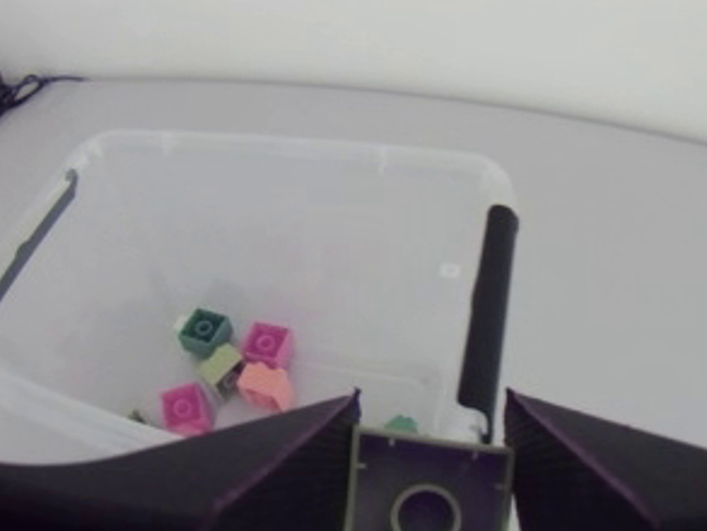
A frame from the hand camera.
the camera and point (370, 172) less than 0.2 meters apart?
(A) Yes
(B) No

B

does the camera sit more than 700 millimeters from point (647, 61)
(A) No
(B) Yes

A

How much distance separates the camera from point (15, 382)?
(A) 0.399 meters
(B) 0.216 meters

B

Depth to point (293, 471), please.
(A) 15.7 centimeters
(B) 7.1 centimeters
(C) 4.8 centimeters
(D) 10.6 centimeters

B

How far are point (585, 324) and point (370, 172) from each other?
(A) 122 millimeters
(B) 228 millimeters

B

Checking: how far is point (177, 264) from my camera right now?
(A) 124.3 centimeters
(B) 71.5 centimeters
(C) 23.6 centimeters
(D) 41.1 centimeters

D

